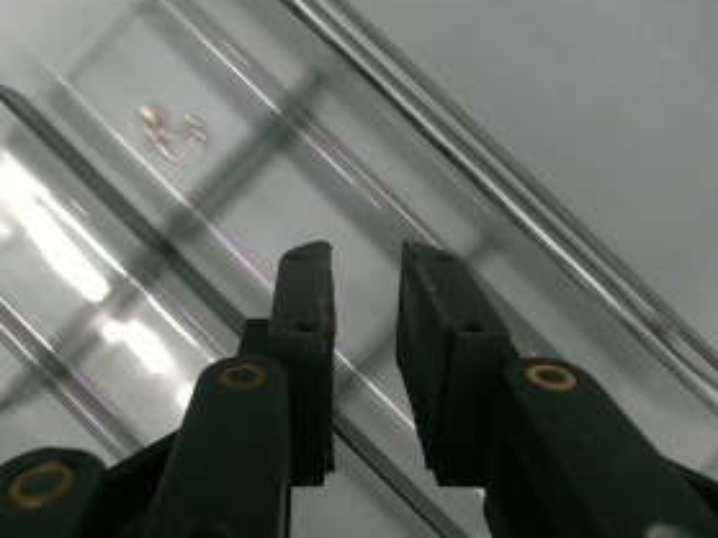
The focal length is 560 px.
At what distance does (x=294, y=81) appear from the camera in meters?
0.158

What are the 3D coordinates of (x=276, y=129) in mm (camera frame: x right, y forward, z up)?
(-24, 158, 39)

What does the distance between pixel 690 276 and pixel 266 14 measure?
14.1 centimetres

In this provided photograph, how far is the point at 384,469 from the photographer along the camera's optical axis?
0.521 feet

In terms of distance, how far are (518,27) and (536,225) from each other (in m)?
0.056

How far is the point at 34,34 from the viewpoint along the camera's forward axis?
0.156 meters

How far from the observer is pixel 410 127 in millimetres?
160

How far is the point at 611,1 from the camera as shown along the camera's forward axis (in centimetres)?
16.2

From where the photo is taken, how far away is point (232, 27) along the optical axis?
158 millimetres

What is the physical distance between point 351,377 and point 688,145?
0.115 metres

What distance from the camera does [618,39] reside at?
0.531 feet

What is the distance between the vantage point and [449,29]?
0.160 m

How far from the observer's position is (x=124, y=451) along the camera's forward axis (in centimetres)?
15.6

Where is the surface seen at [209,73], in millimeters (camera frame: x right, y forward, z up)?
(-43, 157, 56)

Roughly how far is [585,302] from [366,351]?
0.063 m

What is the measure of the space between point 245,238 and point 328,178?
0.029m

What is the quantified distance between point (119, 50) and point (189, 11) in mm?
23

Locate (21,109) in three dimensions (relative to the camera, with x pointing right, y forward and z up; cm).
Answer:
(-9.8, 15.5, 4.6)
